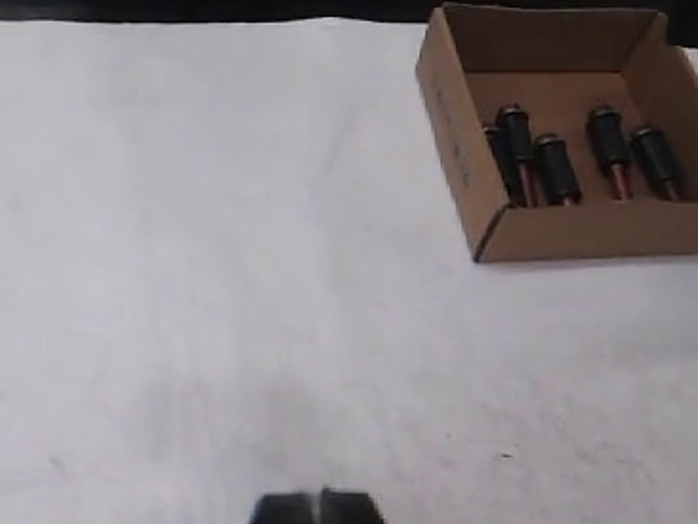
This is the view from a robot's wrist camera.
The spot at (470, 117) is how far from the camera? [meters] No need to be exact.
0.52m or so.

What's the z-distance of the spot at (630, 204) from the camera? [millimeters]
Roughly 509mm from the viewpoint.

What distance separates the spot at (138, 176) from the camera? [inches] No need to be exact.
The camera is 21in from the spot at (138, 176).

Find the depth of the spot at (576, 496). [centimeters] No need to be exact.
Around 46cm.

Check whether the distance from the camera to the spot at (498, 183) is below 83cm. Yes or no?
yes

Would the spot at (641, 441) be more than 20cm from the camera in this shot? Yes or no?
yes

